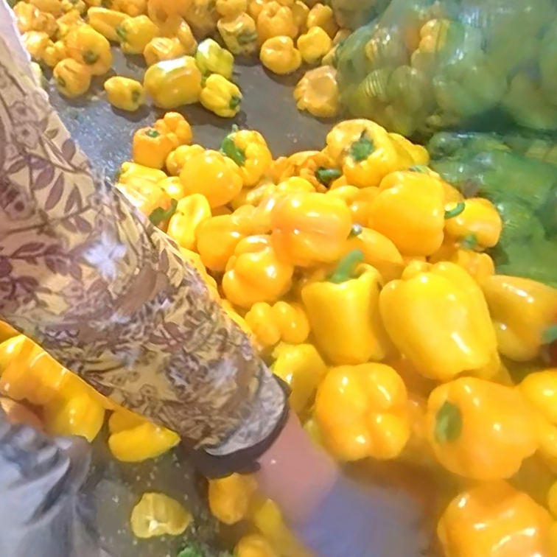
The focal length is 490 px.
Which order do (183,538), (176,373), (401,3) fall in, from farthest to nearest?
(401,3) → (183,538) → (176,373)

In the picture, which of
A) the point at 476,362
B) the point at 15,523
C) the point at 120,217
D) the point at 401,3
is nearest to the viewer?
the point at 15,523

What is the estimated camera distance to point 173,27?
3.786 ft

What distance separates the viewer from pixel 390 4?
38.05 inches

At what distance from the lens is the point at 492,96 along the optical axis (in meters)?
0.740

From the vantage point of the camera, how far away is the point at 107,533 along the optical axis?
1.703ft

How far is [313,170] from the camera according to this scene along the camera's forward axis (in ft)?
2.482

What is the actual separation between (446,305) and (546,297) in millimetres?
108

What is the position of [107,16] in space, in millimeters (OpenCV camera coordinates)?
(-401, -613, 1139)

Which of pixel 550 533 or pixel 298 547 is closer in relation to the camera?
pixel 550 533

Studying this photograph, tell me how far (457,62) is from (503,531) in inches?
26.33

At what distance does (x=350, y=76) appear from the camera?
3.072ft

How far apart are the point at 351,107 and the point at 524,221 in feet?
1.497

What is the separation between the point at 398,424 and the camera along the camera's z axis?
0.410m

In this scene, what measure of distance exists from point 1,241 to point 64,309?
47 millimetres

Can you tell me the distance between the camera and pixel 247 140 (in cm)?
76.3

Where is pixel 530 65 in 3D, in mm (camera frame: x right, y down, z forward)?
(358, -304, 693)

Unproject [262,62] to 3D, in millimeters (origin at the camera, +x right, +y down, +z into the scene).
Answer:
(-37, -506, 1139)

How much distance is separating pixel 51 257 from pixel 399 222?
389 millimetres

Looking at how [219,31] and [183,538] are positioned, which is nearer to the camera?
[183,538]

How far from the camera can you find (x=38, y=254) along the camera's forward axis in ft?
0.673

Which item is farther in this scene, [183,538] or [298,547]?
[183,538]

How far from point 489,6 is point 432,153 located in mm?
226
